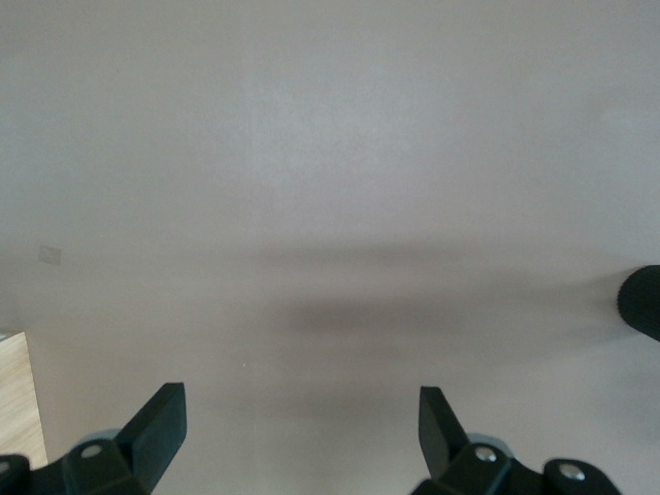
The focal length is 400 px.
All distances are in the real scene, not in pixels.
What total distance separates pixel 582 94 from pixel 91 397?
775mm

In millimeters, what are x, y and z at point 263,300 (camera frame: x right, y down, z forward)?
(-93, 69, 539)

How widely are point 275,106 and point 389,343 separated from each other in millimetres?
345

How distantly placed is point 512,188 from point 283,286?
12.74 inches

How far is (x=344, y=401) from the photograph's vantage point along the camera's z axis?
0.562 metres

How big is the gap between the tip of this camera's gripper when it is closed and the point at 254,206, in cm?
38.4

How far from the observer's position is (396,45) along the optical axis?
48.3 centimetres

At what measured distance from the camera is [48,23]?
0.485 meters

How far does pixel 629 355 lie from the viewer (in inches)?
21.45

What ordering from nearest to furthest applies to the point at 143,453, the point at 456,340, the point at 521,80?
the point at 143,453
the point at 521,80
the point at 456,340

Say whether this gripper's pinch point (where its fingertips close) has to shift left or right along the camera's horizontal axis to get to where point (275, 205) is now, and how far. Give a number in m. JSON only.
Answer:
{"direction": "left", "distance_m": 0.063}

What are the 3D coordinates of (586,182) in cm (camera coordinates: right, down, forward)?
(32.5, -8.6, 50.6)

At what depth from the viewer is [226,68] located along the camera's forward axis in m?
0.491

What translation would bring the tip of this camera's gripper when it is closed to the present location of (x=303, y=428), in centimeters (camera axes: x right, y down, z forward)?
(-3.1, 19.8, 40.6)

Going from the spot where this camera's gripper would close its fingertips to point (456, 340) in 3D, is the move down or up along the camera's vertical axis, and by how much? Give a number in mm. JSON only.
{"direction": "down", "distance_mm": 66}

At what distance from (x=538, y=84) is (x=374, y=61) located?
204mm

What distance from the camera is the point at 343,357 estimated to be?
0.551 m

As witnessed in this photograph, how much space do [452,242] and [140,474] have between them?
0.464 m

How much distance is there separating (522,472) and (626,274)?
54.3 centimetres

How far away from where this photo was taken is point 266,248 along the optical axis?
20.76 inches

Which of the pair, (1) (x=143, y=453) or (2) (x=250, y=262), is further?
(2) (x=250, y=262)

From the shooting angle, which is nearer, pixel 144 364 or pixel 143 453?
pixel 143 453

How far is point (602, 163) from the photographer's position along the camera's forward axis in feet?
1.648

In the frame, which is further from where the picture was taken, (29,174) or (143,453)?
(29,174)

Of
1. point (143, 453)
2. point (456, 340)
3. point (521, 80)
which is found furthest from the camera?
point (456, 340)

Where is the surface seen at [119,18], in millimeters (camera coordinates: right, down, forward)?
(-261, -282, 483)

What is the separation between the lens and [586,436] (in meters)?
0.566
